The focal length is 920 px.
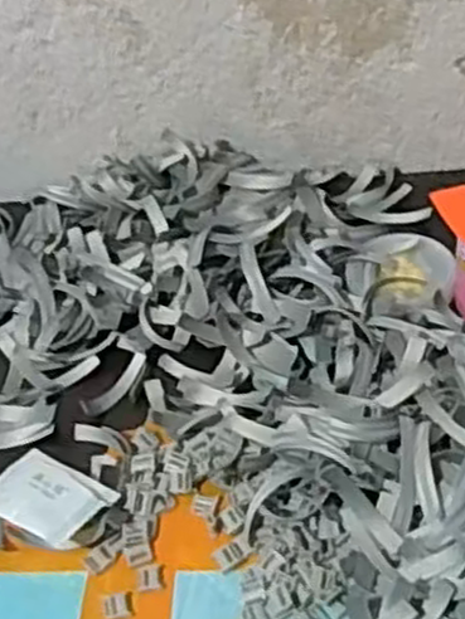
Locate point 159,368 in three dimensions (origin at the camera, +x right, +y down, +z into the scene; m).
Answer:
(-0.041, 0.034, 0.523)

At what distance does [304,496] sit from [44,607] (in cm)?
13.2

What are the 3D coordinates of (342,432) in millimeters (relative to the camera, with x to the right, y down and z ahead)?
(54, 61, 448)

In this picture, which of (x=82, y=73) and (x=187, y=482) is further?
(x=82, y=73)

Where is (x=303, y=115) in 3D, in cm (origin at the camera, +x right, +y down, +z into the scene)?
(4.8, -13.1, 62.3)

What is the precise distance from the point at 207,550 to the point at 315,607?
0.06m

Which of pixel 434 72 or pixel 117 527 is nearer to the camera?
pixel 117 527

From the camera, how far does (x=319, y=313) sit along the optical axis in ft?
1.69

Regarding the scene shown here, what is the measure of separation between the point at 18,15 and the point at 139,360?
23.4 centimetres

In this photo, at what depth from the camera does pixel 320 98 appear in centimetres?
61.4

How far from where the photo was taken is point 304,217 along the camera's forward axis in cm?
56.9

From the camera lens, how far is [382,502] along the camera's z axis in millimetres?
425

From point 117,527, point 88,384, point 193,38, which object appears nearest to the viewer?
point 117,527

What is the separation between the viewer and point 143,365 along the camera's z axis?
0.53 m

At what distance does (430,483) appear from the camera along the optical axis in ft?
1.39

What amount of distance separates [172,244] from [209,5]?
15.0 cm

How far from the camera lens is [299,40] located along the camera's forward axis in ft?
1.92

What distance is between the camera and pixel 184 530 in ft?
1.46

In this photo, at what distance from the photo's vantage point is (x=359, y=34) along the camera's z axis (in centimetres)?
58.1

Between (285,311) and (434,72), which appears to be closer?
(285,311)

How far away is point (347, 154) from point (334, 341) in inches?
7.28

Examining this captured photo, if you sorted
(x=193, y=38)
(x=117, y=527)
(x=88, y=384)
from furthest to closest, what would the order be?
(x=193, y=38)
(x=88, y=384)
(x=117, y=527)

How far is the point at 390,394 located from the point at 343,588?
4.05 inches
